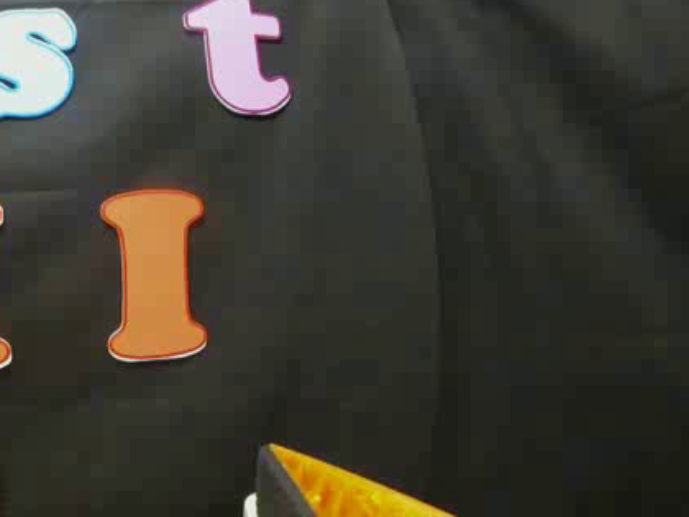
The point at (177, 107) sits 82.7 centimetres from the camera.
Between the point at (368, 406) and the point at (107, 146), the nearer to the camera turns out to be the point at (107, 146).
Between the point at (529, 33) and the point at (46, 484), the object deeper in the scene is the point at (529, 33).
